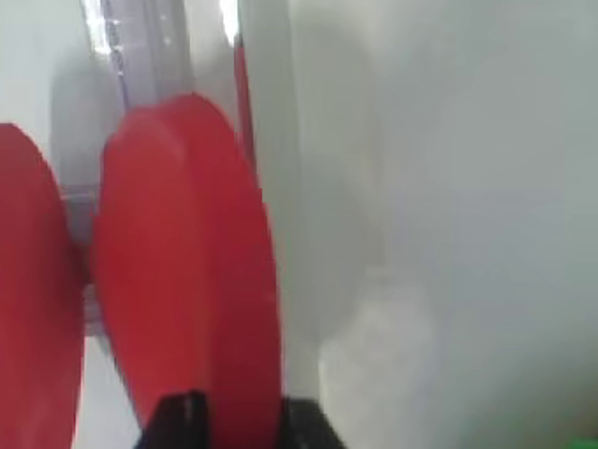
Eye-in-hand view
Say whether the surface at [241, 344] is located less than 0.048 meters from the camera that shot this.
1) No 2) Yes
1)
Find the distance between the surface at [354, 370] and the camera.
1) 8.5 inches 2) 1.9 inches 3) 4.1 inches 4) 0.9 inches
1)
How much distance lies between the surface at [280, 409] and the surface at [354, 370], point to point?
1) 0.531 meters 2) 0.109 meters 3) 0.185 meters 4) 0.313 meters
2)
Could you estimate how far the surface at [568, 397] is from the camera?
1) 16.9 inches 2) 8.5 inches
2)
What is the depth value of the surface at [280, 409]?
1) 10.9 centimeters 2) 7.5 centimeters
1)
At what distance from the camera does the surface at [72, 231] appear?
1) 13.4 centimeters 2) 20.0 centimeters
2)
